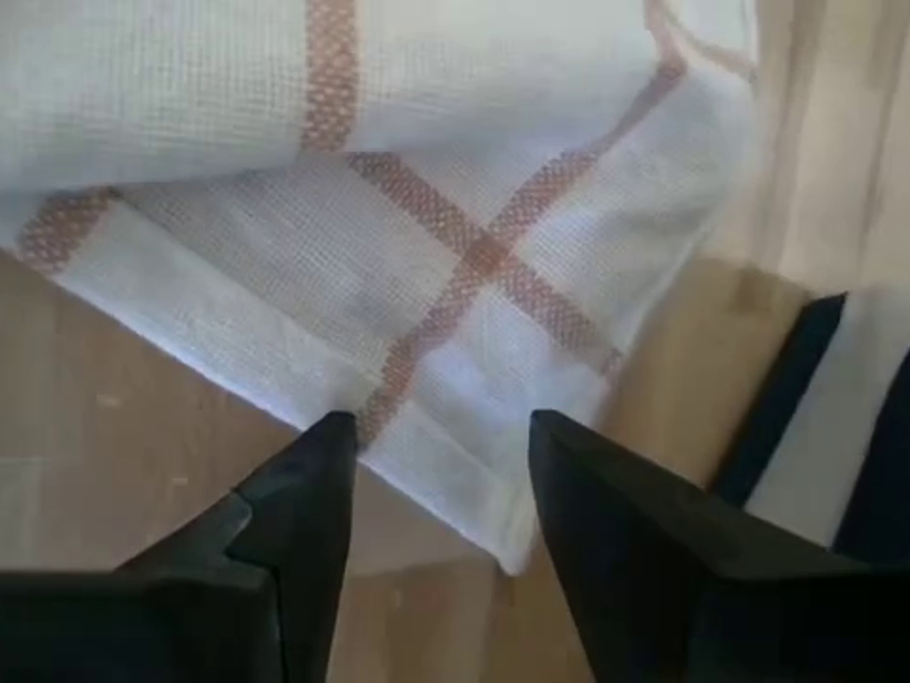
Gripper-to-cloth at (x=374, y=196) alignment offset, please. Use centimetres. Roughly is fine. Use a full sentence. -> To center the cloth at (x=374, y=196) on the tool axis, the gripper moves 1 centimetre to the left and 4 centimetres up.
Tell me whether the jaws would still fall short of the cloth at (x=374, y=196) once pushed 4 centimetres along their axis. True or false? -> False.
